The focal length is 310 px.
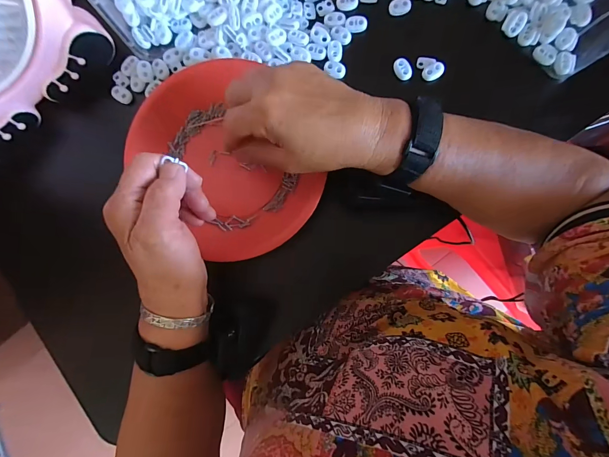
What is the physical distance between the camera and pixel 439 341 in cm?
22.5

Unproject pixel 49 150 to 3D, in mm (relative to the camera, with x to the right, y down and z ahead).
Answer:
(-291, -88, 376)

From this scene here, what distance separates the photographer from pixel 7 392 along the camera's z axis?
115.0 centimetres

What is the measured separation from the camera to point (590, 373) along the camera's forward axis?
16.2 cm

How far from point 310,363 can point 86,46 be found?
0.384m

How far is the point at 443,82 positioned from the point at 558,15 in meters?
0.120

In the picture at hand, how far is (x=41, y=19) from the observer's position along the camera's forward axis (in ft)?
0.982

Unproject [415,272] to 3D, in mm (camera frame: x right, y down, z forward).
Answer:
(154, 61, 426)

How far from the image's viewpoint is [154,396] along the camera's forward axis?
0.841 ft

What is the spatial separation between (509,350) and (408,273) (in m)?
0.225

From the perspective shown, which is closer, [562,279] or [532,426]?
[532,426]

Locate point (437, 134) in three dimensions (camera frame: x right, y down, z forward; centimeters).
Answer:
(10.0, -7.1, 23.6)

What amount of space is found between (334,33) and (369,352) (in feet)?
1.047

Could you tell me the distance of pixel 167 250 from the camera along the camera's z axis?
21.2 cm

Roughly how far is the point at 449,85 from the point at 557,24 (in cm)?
11.1

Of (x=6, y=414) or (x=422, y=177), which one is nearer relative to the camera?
(x=422, y=177)

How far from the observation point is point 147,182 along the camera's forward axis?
0.228m

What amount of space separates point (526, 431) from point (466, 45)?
13.70 inches

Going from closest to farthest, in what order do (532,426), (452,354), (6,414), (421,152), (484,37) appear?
(532,426), (452,354), (421,152), (484,37), (6,414)

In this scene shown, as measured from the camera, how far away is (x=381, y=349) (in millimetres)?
243

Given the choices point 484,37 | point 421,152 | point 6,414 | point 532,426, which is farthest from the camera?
point 6,414

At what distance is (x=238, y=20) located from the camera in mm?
336
